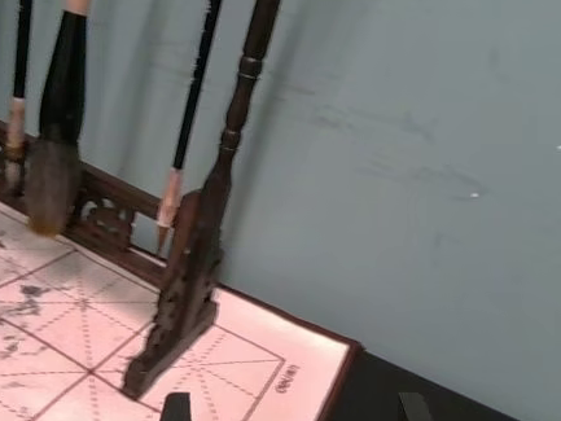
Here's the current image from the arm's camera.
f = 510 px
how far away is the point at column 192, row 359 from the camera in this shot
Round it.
around 0.35 metres
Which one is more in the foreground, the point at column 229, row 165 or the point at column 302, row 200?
the point at column 229, row 165
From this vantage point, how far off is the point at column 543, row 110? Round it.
around 0.34 metres
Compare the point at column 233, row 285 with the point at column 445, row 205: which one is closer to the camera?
the point at column 445, row 205
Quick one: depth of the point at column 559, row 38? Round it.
around 0.33 metres
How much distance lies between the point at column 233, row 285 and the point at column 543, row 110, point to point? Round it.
around 0.27 metres
